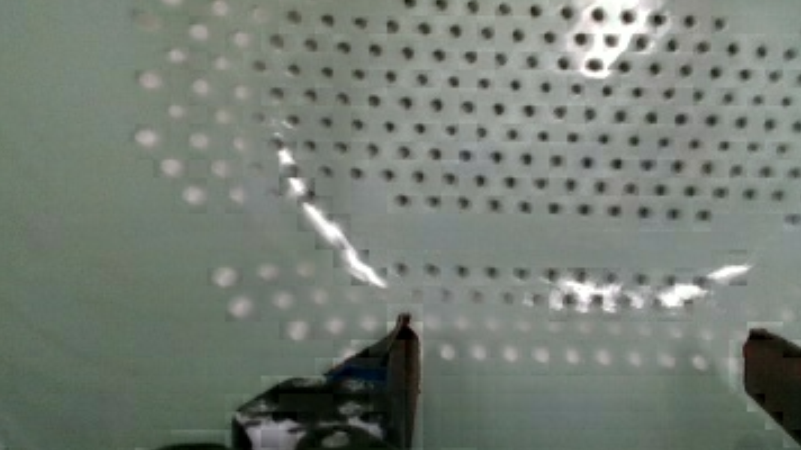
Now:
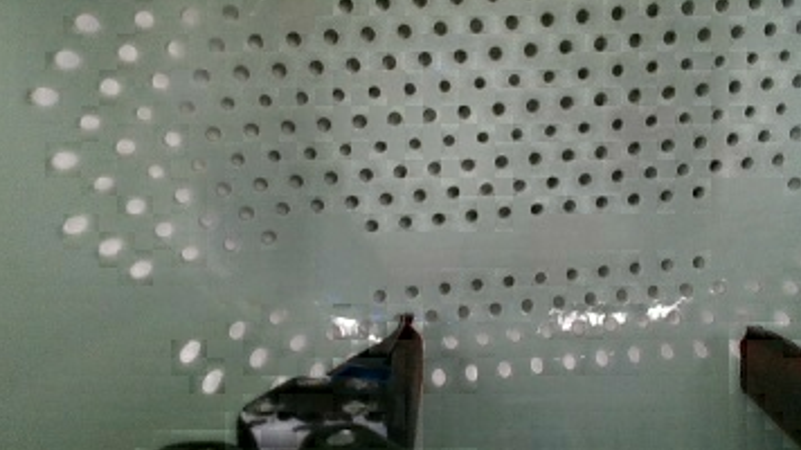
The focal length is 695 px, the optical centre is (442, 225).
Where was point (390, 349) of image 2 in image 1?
on the gripper
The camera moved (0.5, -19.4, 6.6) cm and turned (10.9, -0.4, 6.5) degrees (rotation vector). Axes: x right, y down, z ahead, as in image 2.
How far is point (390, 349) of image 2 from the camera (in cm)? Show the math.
Match in image 1: it moves with the camera, so can't triangulate
Estimated depth: about 14.1 cm
